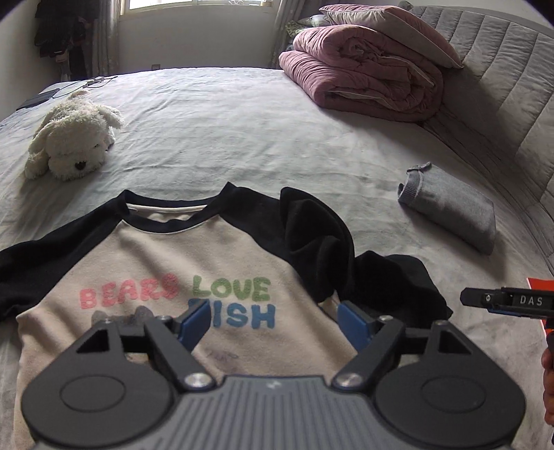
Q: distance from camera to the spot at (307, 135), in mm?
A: 520mm
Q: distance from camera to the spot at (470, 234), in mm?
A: 328mm
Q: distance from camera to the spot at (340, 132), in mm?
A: 572mm
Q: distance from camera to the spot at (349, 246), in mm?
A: 251mm
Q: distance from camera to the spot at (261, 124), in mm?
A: 538mm
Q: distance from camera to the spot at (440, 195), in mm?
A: 352mm
